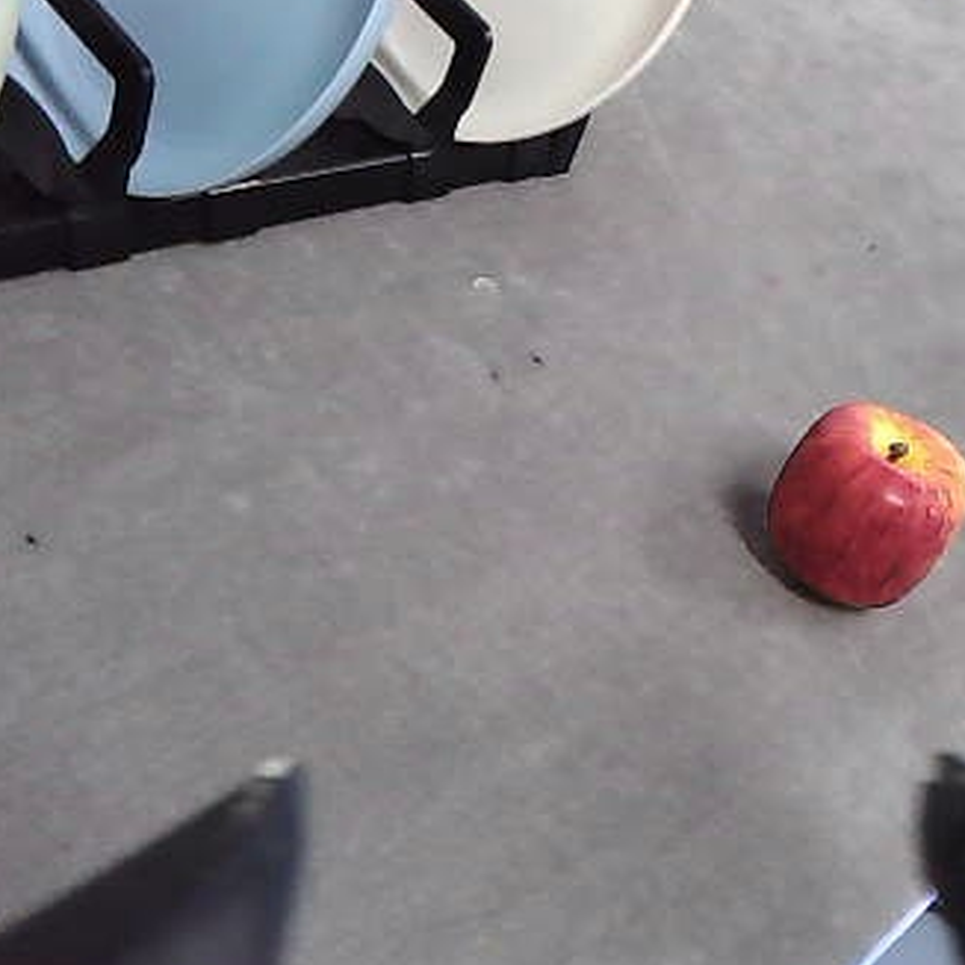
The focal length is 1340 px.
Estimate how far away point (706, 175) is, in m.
0.691
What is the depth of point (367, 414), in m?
0.491
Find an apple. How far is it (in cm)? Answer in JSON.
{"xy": [869, 503], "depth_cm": 47.2}
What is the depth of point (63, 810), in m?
0.359
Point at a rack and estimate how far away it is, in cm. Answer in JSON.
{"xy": [28, 208], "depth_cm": 47.5}
